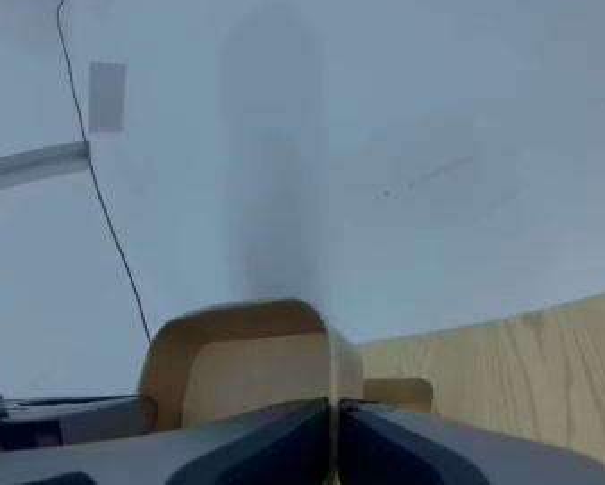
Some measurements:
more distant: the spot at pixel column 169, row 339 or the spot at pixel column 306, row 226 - The spot at pixel column 306, row 226
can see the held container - Yes
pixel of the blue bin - Blue bin not visible
